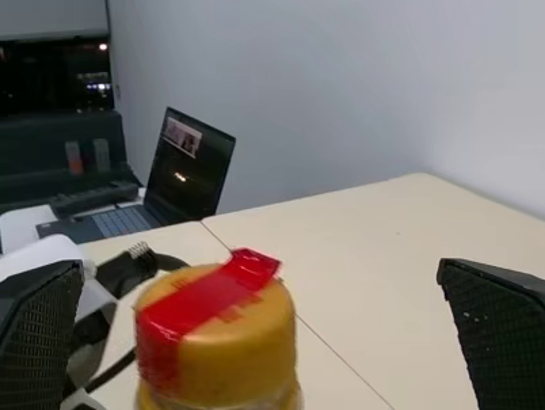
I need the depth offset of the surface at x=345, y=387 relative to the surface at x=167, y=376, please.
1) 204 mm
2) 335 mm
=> 2
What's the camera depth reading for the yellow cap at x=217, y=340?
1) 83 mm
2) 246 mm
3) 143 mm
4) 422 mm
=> 1
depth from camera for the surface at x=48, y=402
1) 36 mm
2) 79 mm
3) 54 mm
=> 2
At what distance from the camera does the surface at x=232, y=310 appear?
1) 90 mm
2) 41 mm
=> 1
